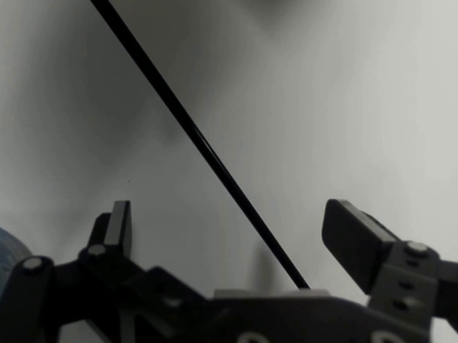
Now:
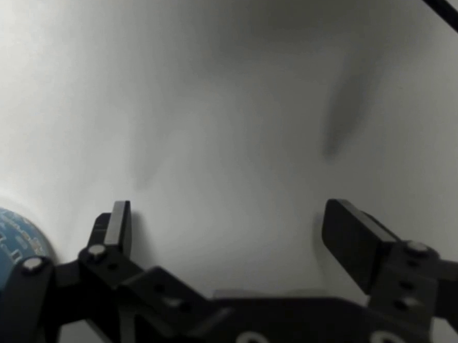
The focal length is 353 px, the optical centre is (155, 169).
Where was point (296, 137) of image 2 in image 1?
[5, 207]
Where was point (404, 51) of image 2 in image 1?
[138, 147]
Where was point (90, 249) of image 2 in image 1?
on the gripper
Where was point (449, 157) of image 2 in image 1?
[161, 254]
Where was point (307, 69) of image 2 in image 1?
[34, 142]
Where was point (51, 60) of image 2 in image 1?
out of view
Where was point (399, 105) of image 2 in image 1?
[122, 196]
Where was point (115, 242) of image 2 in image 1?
on the gripper
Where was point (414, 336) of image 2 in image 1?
on the gripper
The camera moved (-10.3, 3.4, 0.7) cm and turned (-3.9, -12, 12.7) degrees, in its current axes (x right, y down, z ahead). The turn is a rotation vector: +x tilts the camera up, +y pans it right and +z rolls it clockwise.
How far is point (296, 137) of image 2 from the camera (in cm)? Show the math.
In image 1: (5, 207)
Lens distortion: small
Without the rotation = (5, 207) rotated by (3.9, 12, -12.7) degrees = (95, 203)
Parallax in x = 95 - 296 = -201 px
Pixels from centre = 95 - 155 = -60 px
Depth = (focal length × move right - pixels from centre × move ahead) / parallax = (353 × (-10.3) - (-60) × 0.7) / (-201) = (-3635.9 - (-42)) / (-201) = -3593.9 / (-201) = 17.9 cm
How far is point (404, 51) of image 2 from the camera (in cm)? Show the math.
In image 1: (138, 147)
Lens distortion: small
Without the rotation = (138, 147) rotated by (3.9, 12, -12.7) degrees = (205, 119)
Parallax in x = 205 - 404 = -199 px
Pixels from centre = 205 - 155 = 50 px
Depth = (focal length × move right - pixels from centre × move ahead) / parallax = (353 × (-10.3) - 50 × 0.7) / (-199) = (-3635.9 - 35) / (-199) = -3670.9 / (-199) = 18.4 cm
